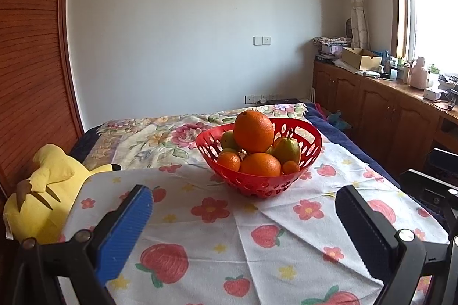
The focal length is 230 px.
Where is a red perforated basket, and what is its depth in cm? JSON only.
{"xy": [251, 185], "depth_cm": 36.6}
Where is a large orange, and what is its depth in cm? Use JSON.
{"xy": [254, 129], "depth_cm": 41.9}
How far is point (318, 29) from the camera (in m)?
2.198
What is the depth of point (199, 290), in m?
0.236
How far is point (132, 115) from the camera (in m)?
2.120
